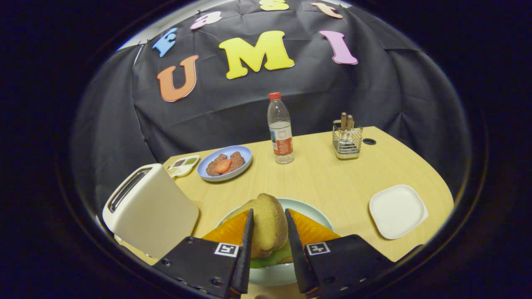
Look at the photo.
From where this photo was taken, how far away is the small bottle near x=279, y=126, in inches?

The camera is separated from the small bottle near x=279, y=126 by 13.9 in.

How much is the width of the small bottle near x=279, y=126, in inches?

The physical width of the small bottle near x=279, y=126 comes out to 2.4 in.

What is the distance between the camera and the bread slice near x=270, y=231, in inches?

The distance between the lens and the bread slice near x=270, y=231 is 4.0 in.

